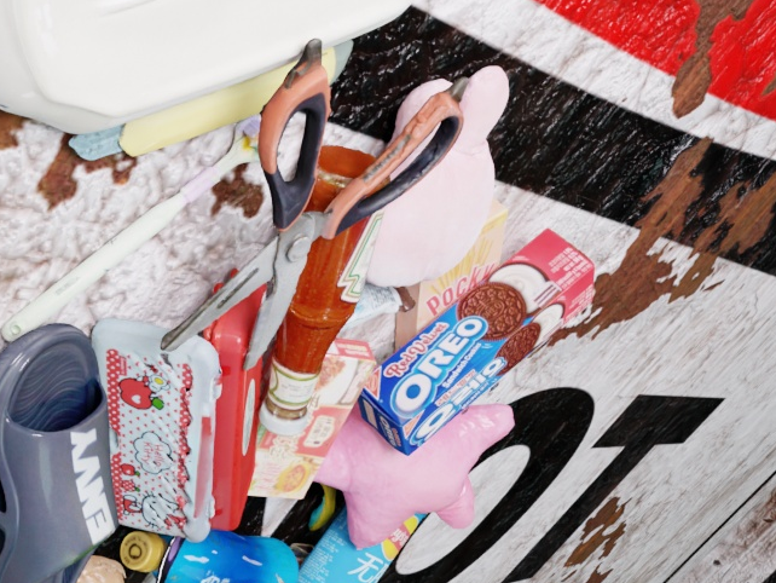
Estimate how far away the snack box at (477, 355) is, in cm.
87.5
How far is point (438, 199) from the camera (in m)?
0.707
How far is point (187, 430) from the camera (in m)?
0.709
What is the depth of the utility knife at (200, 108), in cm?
59.1
